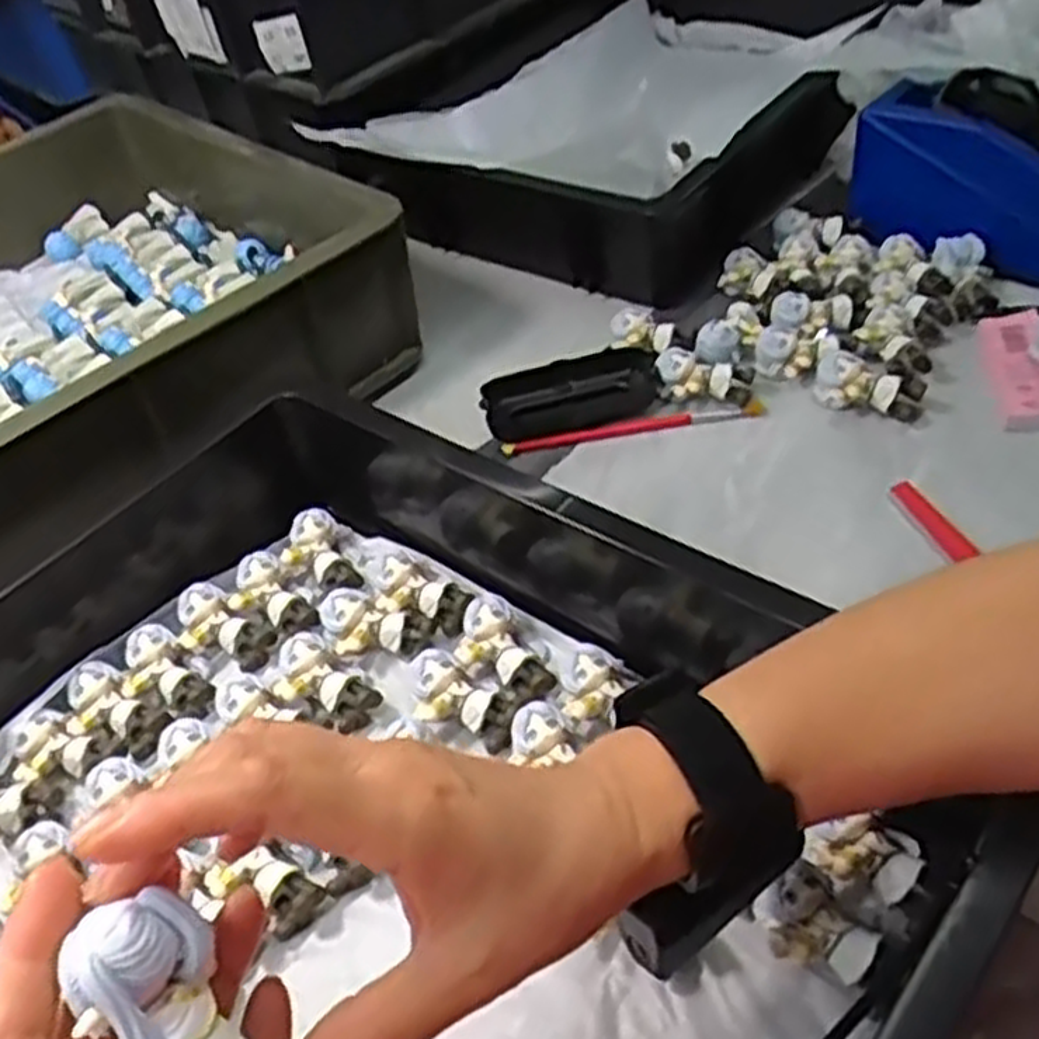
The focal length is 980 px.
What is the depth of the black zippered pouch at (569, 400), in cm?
62.0
